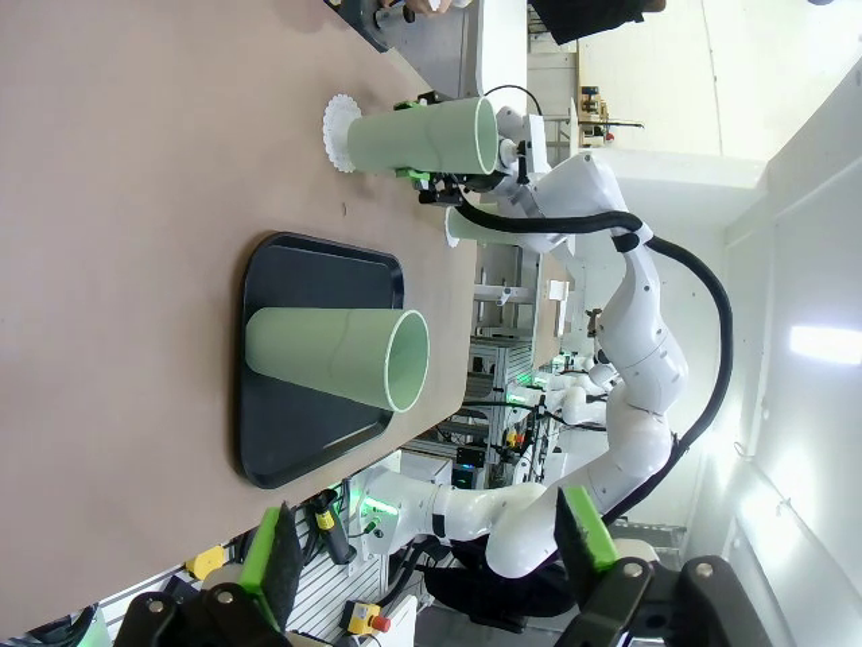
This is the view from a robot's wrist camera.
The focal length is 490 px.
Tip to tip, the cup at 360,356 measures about 170 millimetres.
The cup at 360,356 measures 72 millimetres across.
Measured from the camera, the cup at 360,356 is 374 millimetres away.
